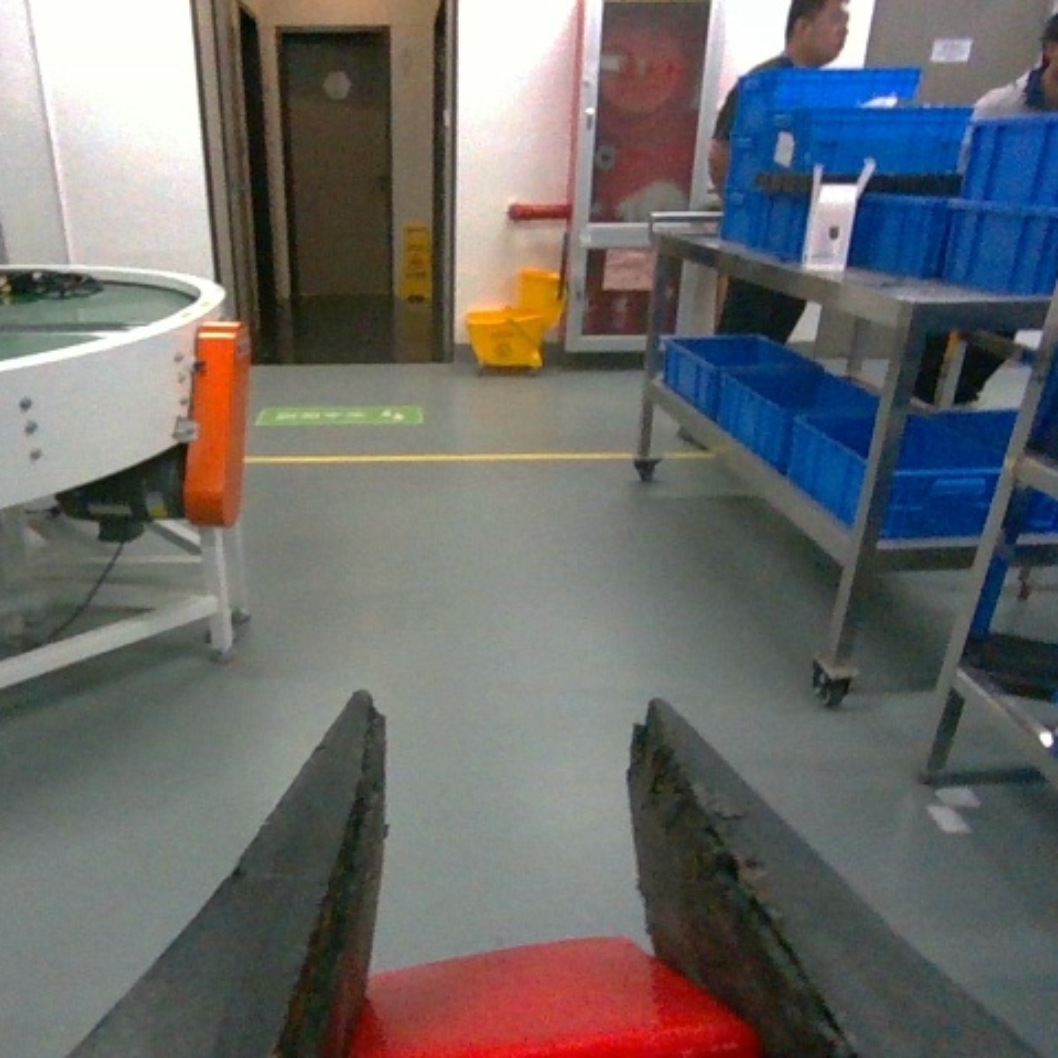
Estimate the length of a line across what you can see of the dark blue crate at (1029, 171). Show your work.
Real size ~ 16.3 cm
Edges: (1029, 115), (1029, 203)
Size in the image = 203 - 115 = 88 px
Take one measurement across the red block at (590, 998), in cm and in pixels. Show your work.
Real size ~ 3.0 cm
Edges: (369, 998), (710, 998)
Size in the image = 710 - 369 = 341 px
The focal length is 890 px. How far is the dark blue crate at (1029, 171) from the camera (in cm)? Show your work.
Depth = focal length * real size / size in the image = 890 * 16.3 / 88 = 164.9 cm
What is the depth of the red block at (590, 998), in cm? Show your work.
Depth = focal length * real size / size in the image = 890 * 3.0 / 341 = 7.8 cm
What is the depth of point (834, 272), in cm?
211.3
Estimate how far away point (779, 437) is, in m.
2.259
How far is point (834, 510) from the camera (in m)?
2.008
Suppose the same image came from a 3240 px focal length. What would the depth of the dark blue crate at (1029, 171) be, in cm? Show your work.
Depth = focal length * real size / size in the image = 3240 * 16.3 / 88 = 600.1 cm
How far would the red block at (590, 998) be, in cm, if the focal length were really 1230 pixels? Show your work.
Depth = focal length * real size / size in the image = 1230 * 3.0 / 341 = 10.8 cm
